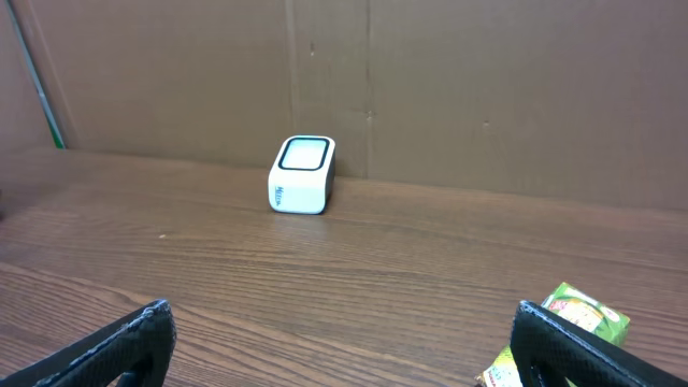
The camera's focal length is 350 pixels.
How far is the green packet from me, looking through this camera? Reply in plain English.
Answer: The range from the camera to the green packet is 0.282 metres.
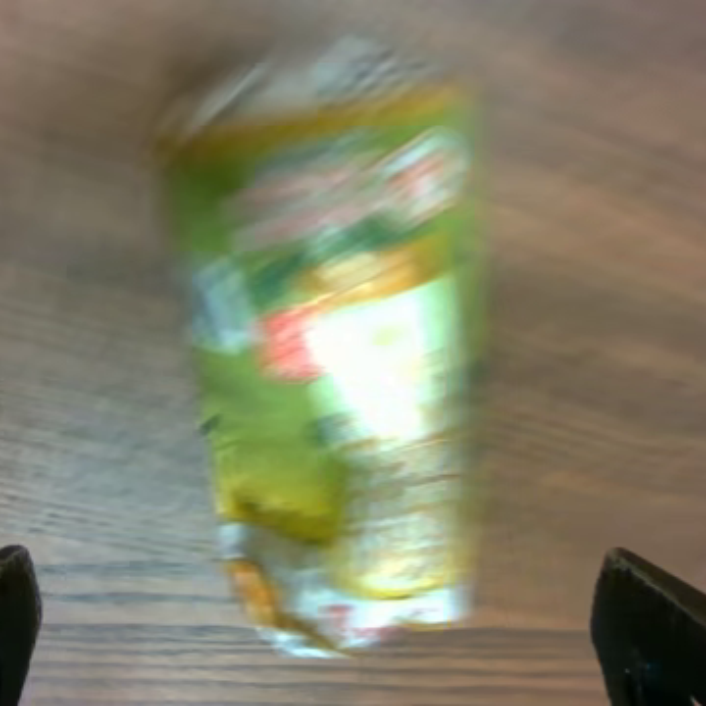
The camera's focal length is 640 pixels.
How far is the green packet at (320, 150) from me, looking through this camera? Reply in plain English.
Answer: The range from the camera to the green packet is 0.154 metres.
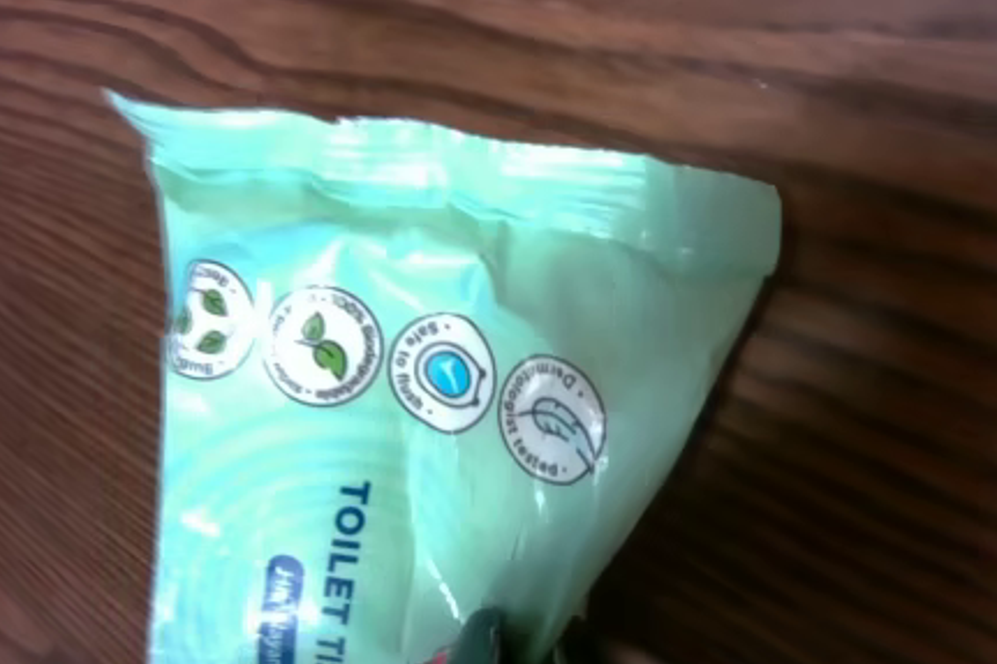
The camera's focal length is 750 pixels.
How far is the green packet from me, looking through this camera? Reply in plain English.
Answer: The range from the camera to the green packet is 0.102 metres.
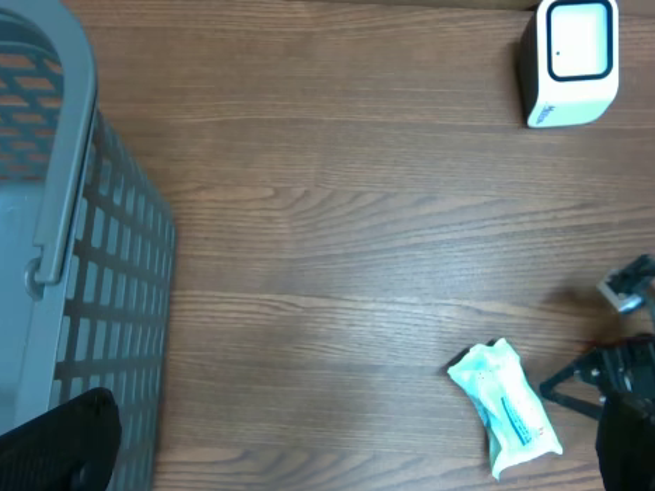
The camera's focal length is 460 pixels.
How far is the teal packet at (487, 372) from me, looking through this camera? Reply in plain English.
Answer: The range from the camera to the teal packet is 0.464 metres.
